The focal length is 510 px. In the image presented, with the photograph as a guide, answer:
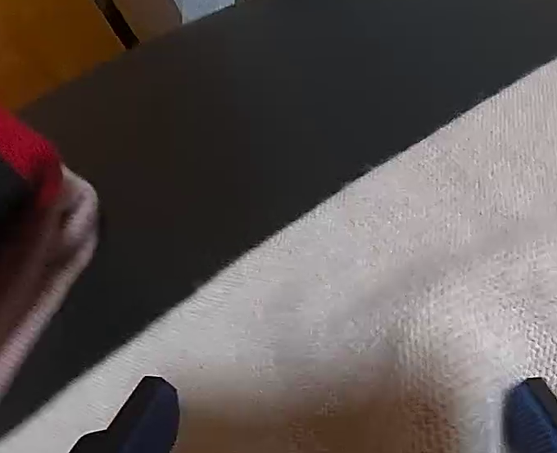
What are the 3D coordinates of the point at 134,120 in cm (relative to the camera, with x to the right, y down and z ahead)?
(-9.5, -6.9, 31.6)

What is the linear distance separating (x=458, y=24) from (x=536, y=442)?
8.20 inches

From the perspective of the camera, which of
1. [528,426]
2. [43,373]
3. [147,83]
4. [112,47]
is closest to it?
[528,426]

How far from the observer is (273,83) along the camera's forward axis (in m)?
0.263

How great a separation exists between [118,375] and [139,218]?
0.088m

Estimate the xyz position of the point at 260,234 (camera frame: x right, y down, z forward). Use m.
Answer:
(-0.007, 0.003, 0.191)

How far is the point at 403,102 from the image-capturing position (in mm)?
204

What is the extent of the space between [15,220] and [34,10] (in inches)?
33.71

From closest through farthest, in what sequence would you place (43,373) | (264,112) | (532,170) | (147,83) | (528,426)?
1. (528,426)
2. (532,170)
3. (43,373)
4. (264,112)
5. (147,83)

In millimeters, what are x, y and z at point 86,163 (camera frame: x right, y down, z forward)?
(-126, -41, 312)

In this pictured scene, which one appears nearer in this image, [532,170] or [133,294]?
[532,170]

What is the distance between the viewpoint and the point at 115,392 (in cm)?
16.8

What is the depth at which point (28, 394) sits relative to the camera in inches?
7.67

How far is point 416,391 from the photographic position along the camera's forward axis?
0.369ft

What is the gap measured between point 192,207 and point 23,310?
0.309 feet

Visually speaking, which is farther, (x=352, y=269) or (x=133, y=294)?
(x=133, y=294)

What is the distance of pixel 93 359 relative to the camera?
19.1cm

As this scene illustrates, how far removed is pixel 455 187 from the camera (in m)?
0.156

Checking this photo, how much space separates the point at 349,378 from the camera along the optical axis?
129 mm

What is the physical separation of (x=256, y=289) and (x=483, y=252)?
0.075 meters

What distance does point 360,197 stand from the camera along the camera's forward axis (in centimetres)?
17.3

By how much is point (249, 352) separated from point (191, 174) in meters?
0.114

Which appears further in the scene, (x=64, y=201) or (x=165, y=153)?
(x=165, y=153)
